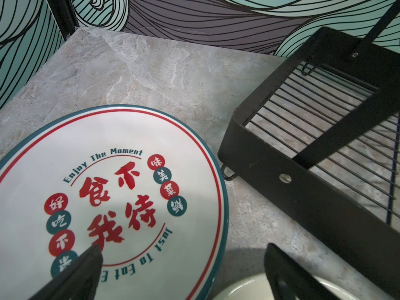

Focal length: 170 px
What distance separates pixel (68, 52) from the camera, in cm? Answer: Approximately 26.3 centimeters.
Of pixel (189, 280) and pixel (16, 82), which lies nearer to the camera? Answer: Pixel (189, 280) is closer.
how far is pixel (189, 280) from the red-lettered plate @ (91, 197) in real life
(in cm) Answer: Estimated: 10.6 centimeters.
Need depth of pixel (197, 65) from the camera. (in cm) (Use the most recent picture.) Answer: About 29.8 centimeters from the camera.
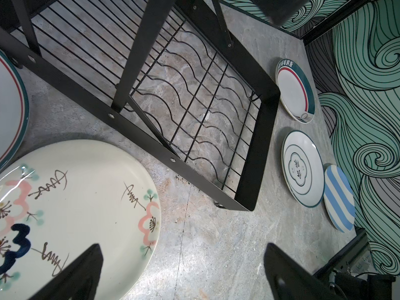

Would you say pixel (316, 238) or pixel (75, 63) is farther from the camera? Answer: That would be pixel (316, 238).
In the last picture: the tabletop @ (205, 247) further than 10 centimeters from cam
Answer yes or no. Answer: yes
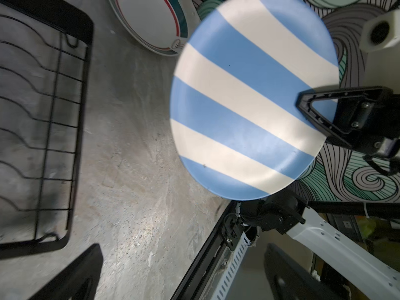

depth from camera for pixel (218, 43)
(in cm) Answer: 16.1 centimeters.
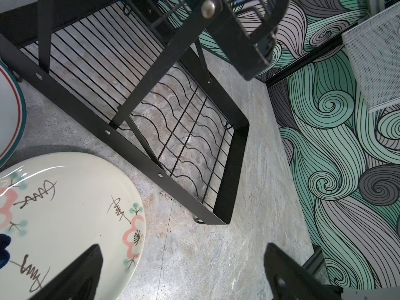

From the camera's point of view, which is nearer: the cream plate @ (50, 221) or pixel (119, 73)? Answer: That's the cream plate @ (50, 221).
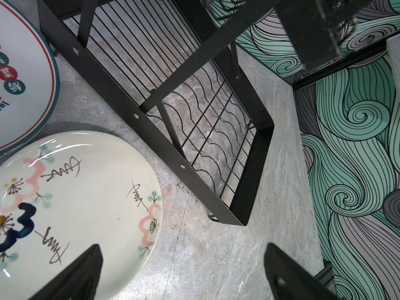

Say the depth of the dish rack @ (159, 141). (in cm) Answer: Somewhere near 23.4 centimeters.
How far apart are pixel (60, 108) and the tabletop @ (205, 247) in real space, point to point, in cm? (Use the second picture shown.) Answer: I'd say 30.9 centimeters.
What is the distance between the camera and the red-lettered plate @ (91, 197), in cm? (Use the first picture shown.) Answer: 14.4 centimeters.
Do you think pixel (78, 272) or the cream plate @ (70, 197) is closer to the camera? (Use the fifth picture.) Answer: Should be pixel (78, 272).
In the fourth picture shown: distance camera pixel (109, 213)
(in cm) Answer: Close to 23.9 centimeters.
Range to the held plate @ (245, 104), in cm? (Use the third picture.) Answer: About 19.1 centimeters from the camera.
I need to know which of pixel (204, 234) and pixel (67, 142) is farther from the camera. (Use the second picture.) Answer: Pixel (204, 234) lies farther out.
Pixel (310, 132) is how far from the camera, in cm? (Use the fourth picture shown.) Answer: Its depth is about 78.8 centimeters.
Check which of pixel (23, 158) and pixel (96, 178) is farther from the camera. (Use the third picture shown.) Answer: That would be pixel (96, 178).
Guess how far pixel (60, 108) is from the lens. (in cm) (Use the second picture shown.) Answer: That's 21.8 centimeters.
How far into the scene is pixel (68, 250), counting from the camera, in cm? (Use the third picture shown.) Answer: I'd say 21.3 centimeters.
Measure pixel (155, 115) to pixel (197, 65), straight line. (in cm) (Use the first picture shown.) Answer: About 15.3 centimeters.
